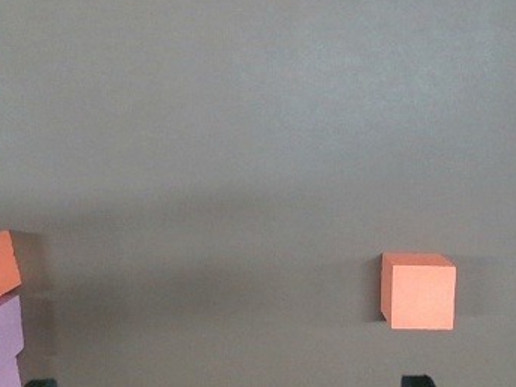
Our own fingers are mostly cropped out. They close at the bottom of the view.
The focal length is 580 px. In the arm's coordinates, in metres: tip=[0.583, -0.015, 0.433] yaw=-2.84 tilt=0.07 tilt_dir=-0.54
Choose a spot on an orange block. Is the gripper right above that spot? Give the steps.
Orange block: pixel (419, 281)
Spot straight below the gripper: (274, 204)
Gap right in the image ≈ 0.136 m
Gap up in the image ≈ -0.067 m
Image right, in the arm's axes = (cos(yaw), sin(yaw)) = (cos(-2.84), sin(-2.84)) = (-0.955, -0.297)
Image up, in the arm's axes = (-sin(yaw), cos(yaw)) = (0.297, -0.955)
Move = gap right * image right + gap up * image up = 0.136 * (-0.955, -0.297) + (-0.067) * (0.297, -0.955) = (-0.150, 0.024) m
Target = tip + move = (0.583, -0.015) + (-0.150, 0.024) = (0.433, 0.009) m
Length of the move = sqrt((-0.150)^2 + 0.024^2) = 0.152 m
Lined up (within 0.02 m)? 0.152 >= 0.02, so no
